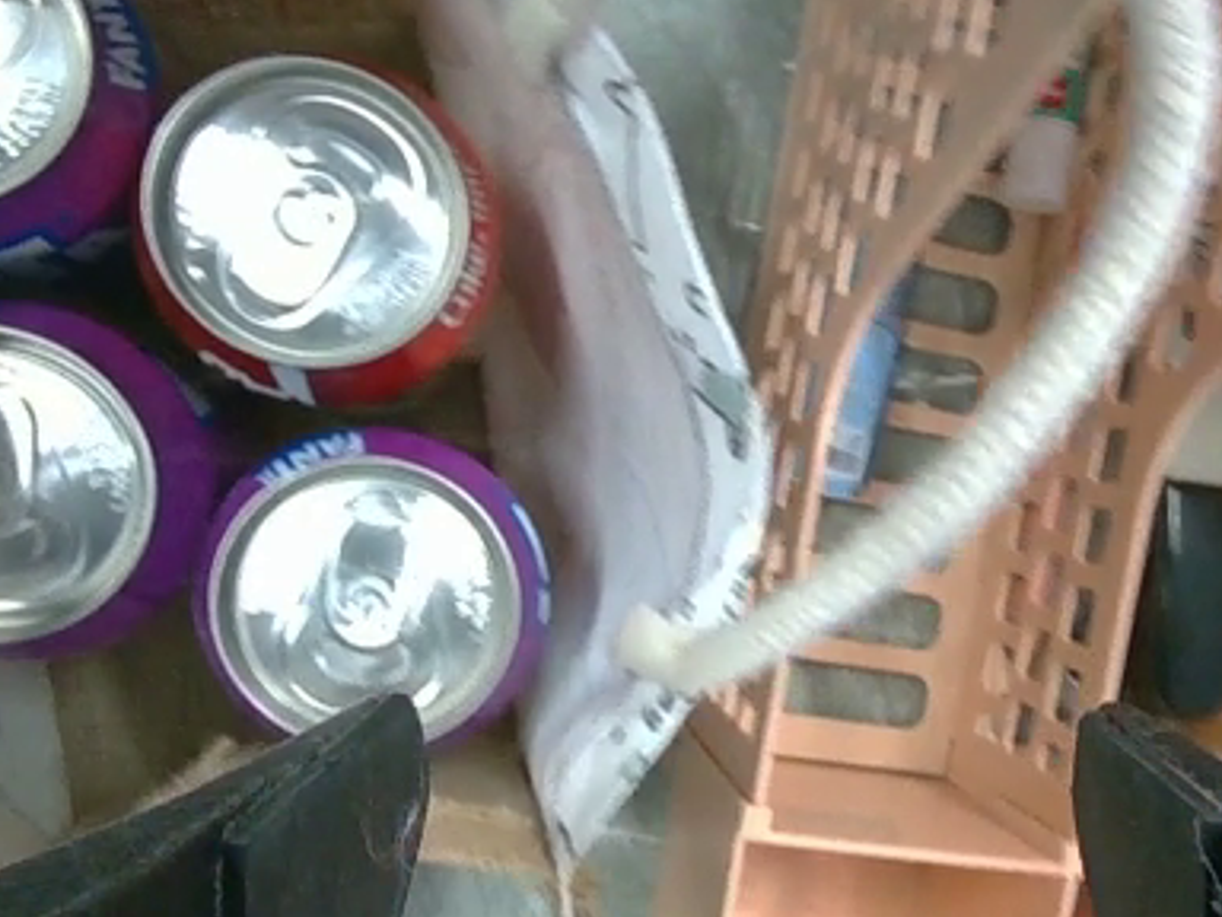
Before the grasp: does the red can at pixel (316, 211) fit within a 3 inches grip aperture?
Answer: yes
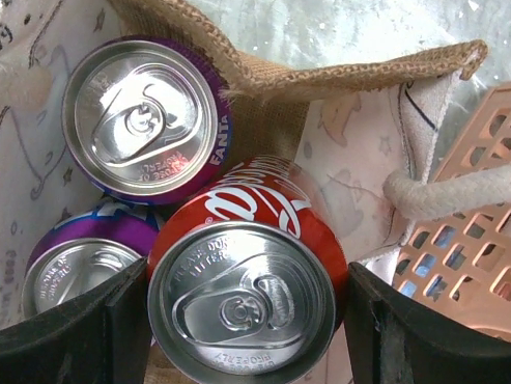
Before the grasp: does the purple can at pixel (148, 127) fit within a 1 inch grip aperture?
Answer: no
